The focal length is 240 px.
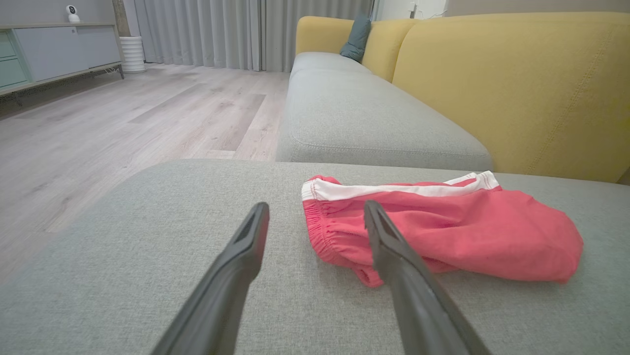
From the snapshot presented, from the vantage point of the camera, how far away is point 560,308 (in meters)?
0.20

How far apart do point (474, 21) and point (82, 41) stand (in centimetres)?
271.6

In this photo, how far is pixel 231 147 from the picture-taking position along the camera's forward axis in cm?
126.9

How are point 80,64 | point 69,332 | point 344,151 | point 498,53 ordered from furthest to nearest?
point 80,64 → point 498,53 → point 344,151 → point 69,332

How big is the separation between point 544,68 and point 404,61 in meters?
0.90

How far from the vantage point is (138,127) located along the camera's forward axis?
4.550ft

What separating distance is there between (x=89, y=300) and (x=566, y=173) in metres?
0.88

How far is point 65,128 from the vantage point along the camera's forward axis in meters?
1.31

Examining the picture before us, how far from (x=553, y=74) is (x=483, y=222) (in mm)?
540

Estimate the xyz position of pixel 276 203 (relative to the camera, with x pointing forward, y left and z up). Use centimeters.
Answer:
(29.7, 4.7, -1.8)

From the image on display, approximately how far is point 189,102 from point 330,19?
5.431 feet

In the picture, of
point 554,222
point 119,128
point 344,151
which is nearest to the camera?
point 554,222

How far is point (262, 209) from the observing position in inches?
3.82

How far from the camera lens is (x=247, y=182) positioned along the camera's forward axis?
339 mm

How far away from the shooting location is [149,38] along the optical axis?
10.198 feet

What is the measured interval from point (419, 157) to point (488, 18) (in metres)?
0.63

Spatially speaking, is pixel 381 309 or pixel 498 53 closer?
pixel 381 309

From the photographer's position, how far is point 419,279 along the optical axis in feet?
0.22

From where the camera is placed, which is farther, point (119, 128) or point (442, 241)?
point (119, 128)

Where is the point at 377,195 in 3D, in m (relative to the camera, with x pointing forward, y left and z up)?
(0.215, -0.056, -0.007)

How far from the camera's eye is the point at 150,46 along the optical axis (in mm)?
3156

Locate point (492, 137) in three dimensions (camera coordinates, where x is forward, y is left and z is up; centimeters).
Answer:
(67.5, -50.8, 14.7)

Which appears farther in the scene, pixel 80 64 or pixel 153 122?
pixel 80 64
